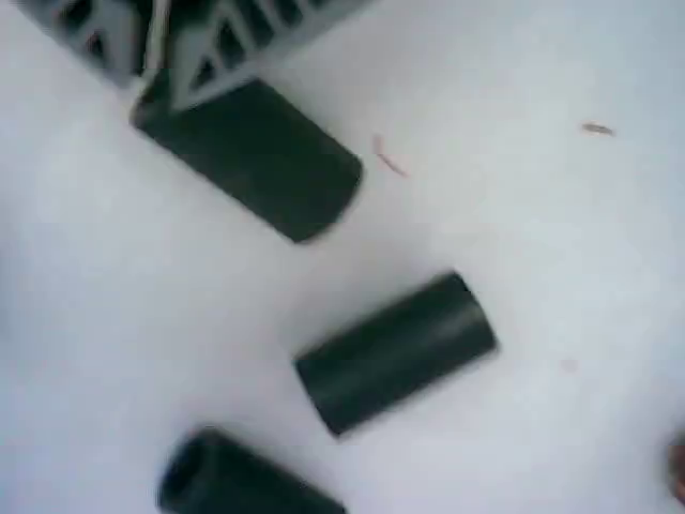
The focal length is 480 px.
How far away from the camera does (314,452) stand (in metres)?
0.170

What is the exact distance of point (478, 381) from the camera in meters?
0.172

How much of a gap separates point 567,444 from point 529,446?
0.012 m

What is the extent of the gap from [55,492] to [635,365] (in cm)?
21.2

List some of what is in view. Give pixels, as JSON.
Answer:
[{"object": "sleeve", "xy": [252, 161]}]

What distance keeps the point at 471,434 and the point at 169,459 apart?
0.107 meters

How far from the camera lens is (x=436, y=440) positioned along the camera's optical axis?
0.167 meters

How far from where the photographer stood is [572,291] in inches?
7.12

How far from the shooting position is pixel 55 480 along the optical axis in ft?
0.582

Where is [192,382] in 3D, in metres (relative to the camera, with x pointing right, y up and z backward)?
(-0.062, -0.048, -0.185)

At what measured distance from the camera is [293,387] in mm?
180

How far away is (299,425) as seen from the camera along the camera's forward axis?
0.174m

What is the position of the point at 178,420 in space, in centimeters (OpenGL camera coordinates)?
(-6.6, -6.1, -18.0)

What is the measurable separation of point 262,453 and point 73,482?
7.1 centimetres

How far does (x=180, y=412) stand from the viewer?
0.595ft
